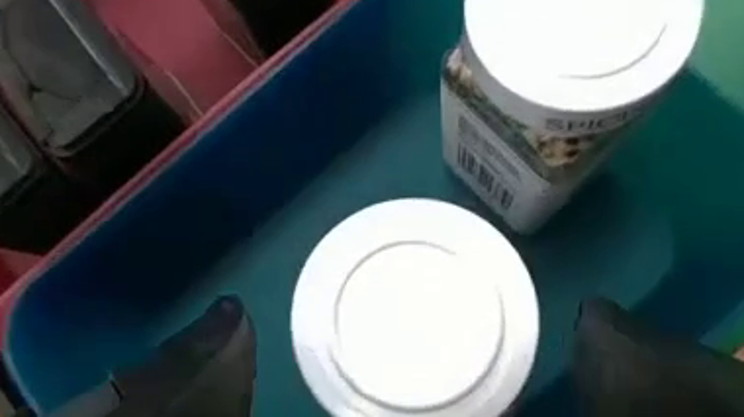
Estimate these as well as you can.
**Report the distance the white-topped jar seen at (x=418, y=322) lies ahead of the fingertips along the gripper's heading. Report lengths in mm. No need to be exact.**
7 mm.

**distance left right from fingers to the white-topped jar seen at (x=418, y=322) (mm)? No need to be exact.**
Right: 2 mm.

